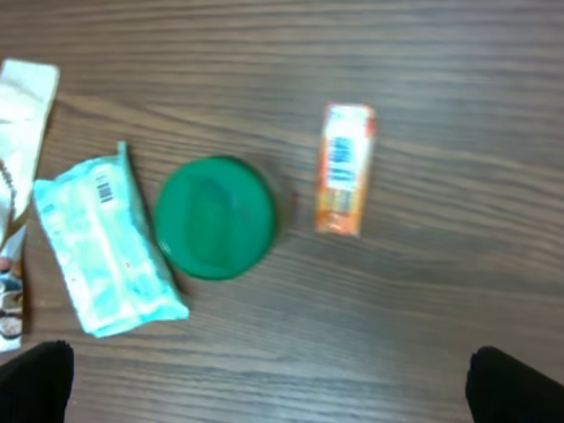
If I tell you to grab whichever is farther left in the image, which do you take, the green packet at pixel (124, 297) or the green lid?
The green packet.
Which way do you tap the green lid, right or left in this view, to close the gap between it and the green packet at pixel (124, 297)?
Left.
